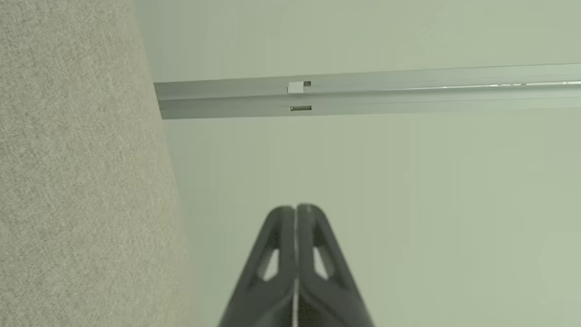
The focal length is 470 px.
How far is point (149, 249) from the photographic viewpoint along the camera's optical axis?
385mm

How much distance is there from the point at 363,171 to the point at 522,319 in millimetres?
464

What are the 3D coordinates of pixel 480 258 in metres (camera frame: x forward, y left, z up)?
(0.846, -0.345, -0.173)

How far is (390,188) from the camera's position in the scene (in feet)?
2.60

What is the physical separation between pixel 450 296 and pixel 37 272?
31.97 inches

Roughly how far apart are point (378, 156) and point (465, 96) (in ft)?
0.52

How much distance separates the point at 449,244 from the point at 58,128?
72.8cm

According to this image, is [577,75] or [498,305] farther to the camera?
[498,305]

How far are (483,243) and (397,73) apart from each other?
0.35m

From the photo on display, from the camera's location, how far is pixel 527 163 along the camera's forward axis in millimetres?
763

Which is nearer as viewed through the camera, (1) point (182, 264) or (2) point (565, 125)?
(1) point (182, 264)

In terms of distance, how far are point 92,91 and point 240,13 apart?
1.421 ft

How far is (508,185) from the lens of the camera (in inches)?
30.76

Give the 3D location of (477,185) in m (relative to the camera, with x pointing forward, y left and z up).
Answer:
(0.781, -0.310, -0.036)

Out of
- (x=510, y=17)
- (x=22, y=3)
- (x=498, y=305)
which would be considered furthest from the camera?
(x=498, y=305)

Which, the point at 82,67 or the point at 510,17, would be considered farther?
the point at 510,17

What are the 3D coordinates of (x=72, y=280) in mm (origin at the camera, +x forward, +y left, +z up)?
(261, 125, -67)

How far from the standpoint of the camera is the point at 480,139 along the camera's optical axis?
0.75m

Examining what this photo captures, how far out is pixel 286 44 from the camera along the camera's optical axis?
27.84 inches

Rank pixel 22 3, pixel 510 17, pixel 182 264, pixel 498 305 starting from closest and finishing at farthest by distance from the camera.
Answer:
pixel 22 3 → pixel 182 264 → pixel 510 17 → pixel 498 305

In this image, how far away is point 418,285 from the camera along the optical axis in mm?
877

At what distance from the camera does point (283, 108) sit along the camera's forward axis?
0.74 meters

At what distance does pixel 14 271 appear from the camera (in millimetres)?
213
